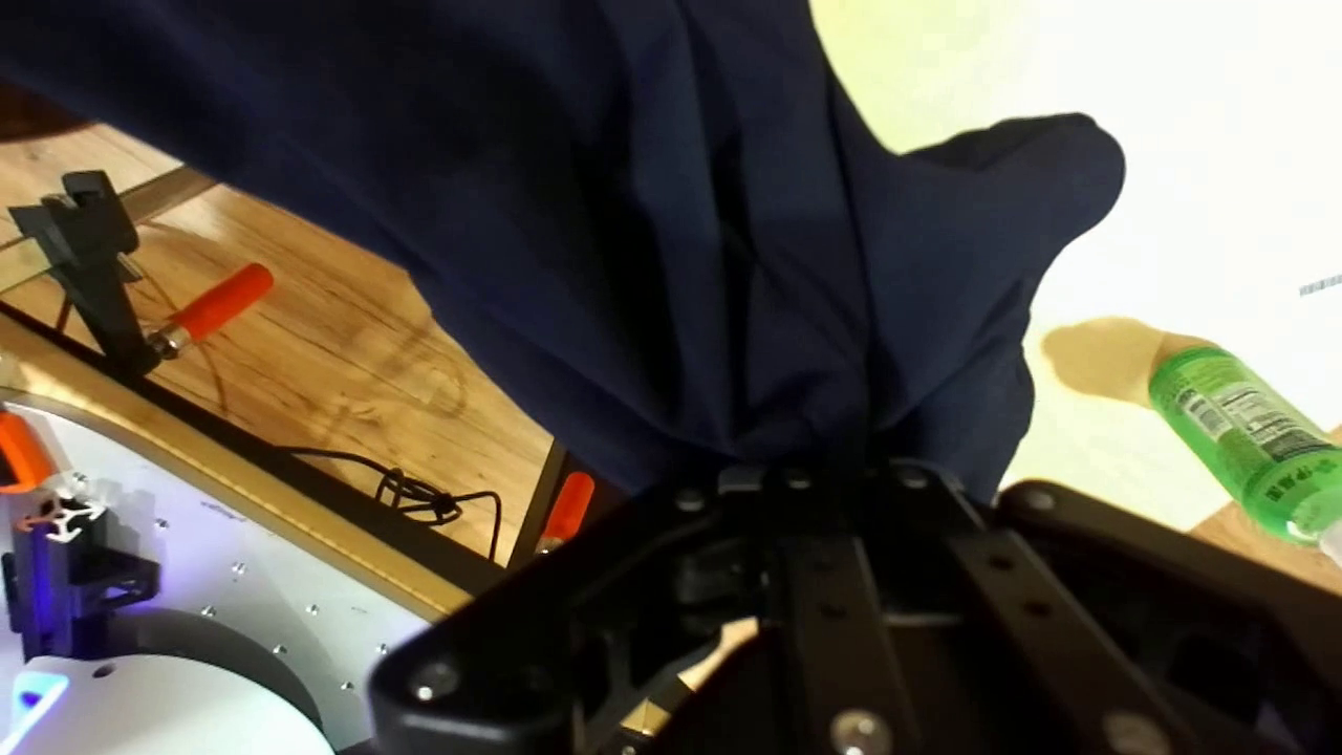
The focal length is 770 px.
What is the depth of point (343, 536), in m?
0.38
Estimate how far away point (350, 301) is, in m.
1.14
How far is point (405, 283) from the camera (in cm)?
112.2
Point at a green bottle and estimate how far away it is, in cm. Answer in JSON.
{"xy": [1264, 449], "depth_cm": 49.1}
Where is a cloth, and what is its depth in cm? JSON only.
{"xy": [729, 284], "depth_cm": 14.6}
